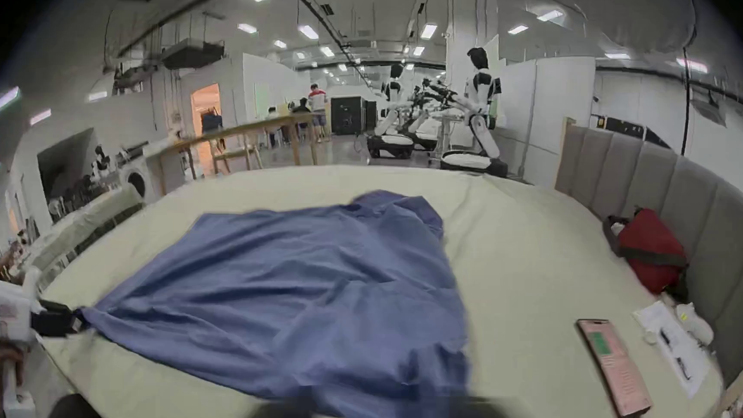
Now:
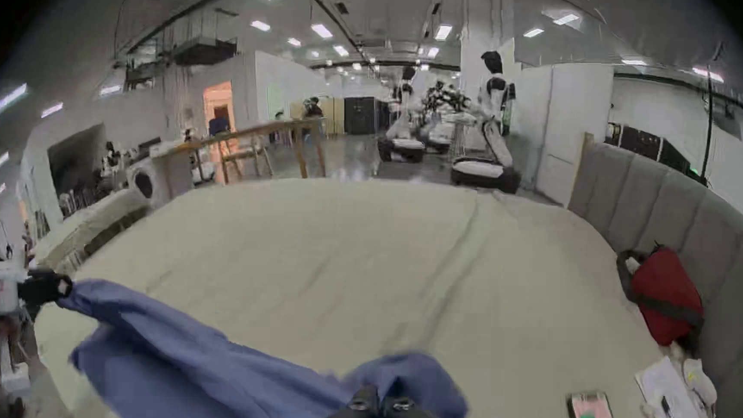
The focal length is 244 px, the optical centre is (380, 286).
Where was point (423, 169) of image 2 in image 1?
[412, 164]
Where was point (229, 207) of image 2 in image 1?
[232, 192]
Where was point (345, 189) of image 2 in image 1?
[344, 170]
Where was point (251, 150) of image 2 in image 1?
[244, 149]
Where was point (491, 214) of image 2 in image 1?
[484, 188]
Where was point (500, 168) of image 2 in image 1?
[487, 160]
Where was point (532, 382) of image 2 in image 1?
[542, 309]
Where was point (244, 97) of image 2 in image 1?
[232, 100]
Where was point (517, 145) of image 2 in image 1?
[503, 138]
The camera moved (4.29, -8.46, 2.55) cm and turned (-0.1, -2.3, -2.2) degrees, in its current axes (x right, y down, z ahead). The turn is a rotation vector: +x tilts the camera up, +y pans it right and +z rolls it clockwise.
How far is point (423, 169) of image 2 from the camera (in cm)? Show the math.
In image 1: (412, 164)
Lens distortion: too large to triangulate
Estimated depth ≈ 312.1 cm
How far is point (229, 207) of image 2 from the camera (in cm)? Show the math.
In image 1: (232, 192)
Lens distortion: too large to triangulate
Estimated depth ≈ 74.2 cm
